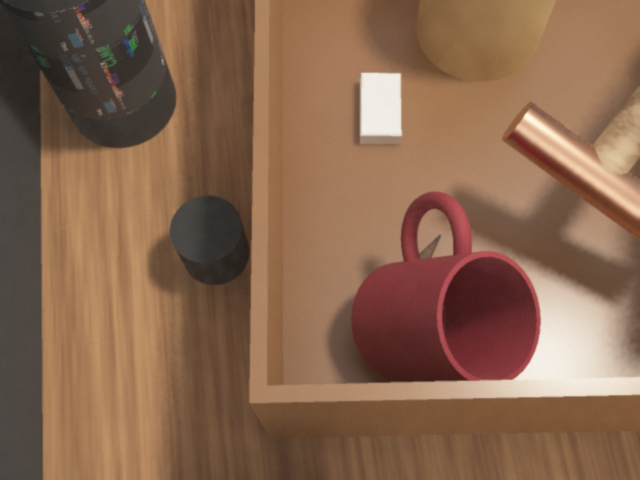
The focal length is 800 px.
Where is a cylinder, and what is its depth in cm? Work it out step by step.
Pixel: (210, 239)
Endpoints: (191, 199), (231, 280)
Span in pixels = sqrt((231 - 191)**2 + (280 - 199)**2) = 90 px
Actual span ~ 5.8 cm
Depth = focal length * actual span / span in pixels = 800 * 5.8 / 90 = 51.6 cm
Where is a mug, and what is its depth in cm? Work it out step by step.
Pixel: (472, 308)
Endpoints: (384, 265), (532, 356)
Span in pixels = sqrt((532 - 384)**2 + (356 - 265)**2) = 174 px
Actual span ~ 9.9 cm
Depth = focal length * actual span / span in pixels = 800 * 9.9 / 174 = 45.5 cm
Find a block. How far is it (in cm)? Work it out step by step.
Pixel: (380, 108)
Endpoints: (380, 73), (380, 143)
Span in pixels = 143 - 73 = 70 px
Actual span ~ 5.1 cm
Depth = focal length * actual span / span in pixels = 800 * 5.1 / 70 = 58.3 cm
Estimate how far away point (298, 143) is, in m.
0.554
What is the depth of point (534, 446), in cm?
47.9
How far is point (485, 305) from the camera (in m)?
0.466
